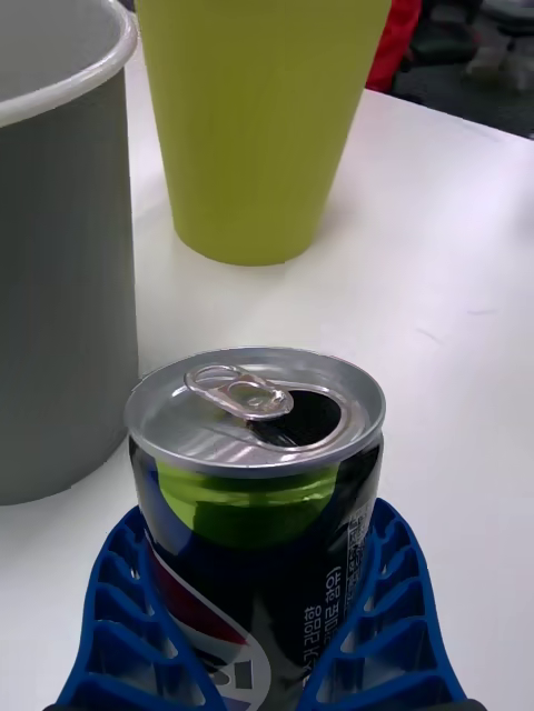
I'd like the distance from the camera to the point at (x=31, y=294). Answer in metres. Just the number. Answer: 0.173
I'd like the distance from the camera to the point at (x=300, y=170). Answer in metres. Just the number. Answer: 0.368
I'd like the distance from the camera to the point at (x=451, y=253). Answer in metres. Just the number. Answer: 0.490
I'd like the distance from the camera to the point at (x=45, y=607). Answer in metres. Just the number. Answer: 0.239
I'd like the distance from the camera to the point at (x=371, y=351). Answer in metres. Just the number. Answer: 0.383
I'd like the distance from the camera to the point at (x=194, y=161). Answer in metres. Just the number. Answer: 0.361
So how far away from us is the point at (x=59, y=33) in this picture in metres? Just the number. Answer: 0.208
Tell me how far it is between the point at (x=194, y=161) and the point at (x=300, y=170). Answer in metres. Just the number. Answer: 0.089
